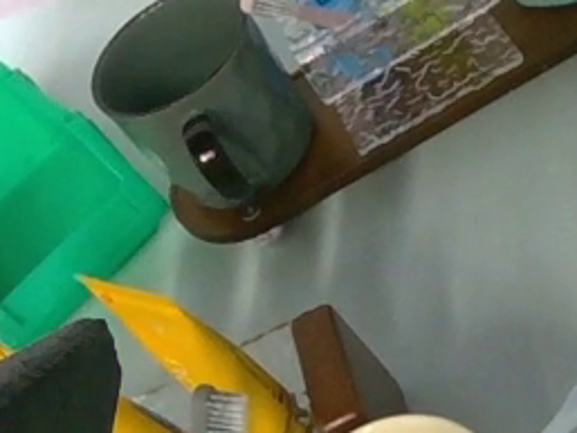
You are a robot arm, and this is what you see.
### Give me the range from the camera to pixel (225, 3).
About 50.6 cm.

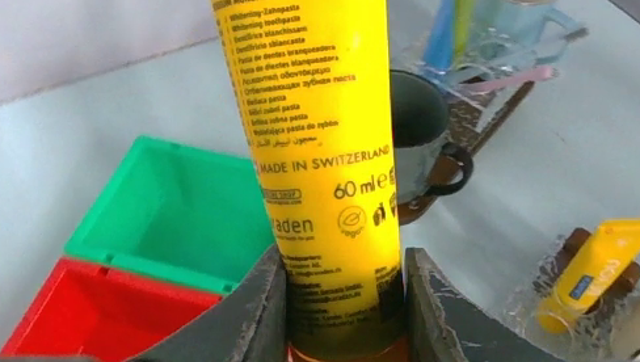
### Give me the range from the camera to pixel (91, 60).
About 64.3 cm.

